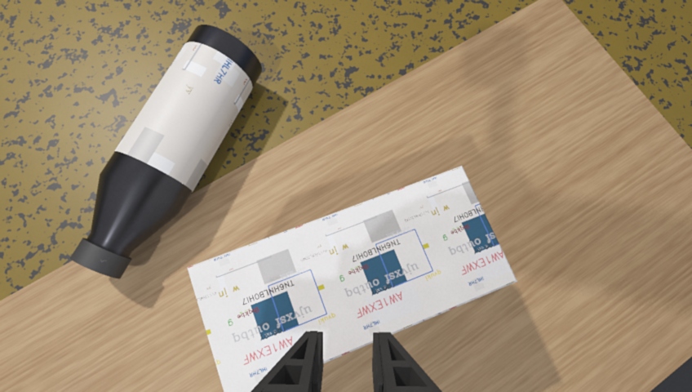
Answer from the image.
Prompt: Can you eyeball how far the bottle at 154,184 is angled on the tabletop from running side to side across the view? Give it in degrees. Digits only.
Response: 66

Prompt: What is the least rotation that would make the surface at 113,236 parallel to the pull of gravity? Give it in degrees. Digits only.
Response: 58

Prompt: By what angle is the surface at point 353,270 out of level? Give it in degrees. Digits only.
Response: 0

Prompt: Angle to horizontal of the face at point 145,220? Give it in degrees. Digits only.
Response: 58

